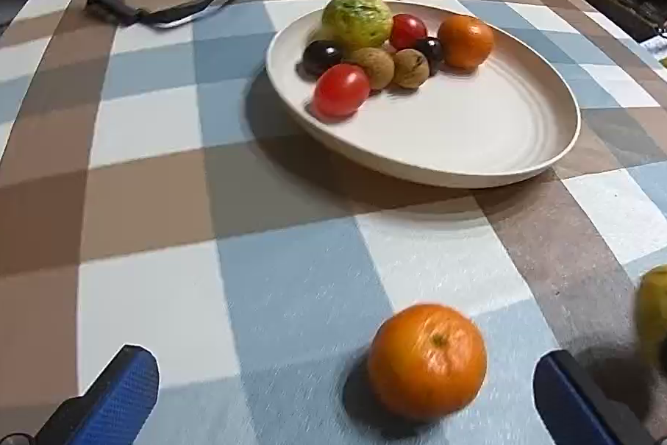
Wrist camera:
Q: Would you mind estimating how wide the orange at column 425, row 360 is?
A: About 4.1 cm
Q: What depth would a depth sensor at the camera report for the desk at column 151, row 200?
A: About 20.9 cm
Q: What's nearer the camera in this picture, the cream plate at column 505, row 140 or the checked table at column 284, row 237?
A: The checked table
Q: Which is the more faraway one, the orange at column 425, row 360 or the tomatoes at column 340, row 90?
A: The tomatoes
